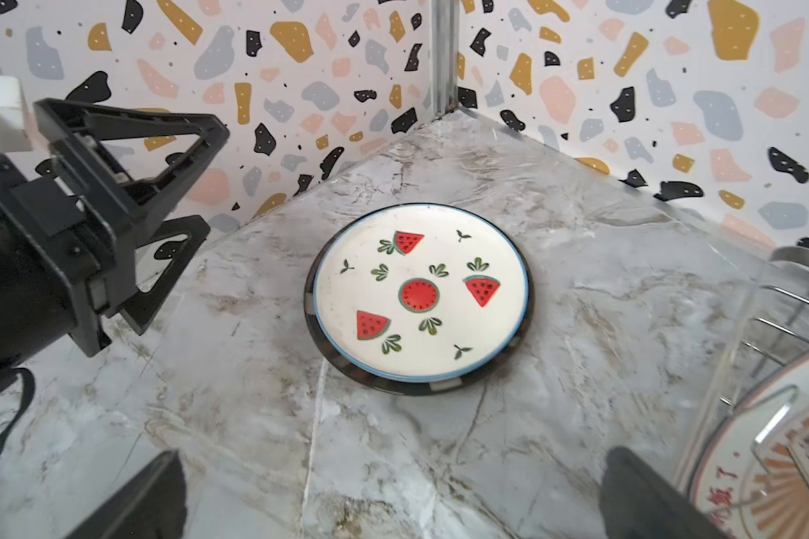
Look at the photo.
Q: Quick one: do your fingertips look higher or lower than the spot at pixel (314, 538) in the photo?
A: Higher
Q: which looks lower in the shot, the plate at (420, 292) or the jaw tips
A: The jaw tips
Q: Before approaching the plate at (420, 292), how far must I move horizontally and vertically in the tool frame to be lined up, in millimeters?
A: Right by 29 millimeters, down by 159 millimeters
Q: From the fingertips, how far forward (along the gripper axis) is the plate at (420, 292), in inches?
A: 11.4 inches
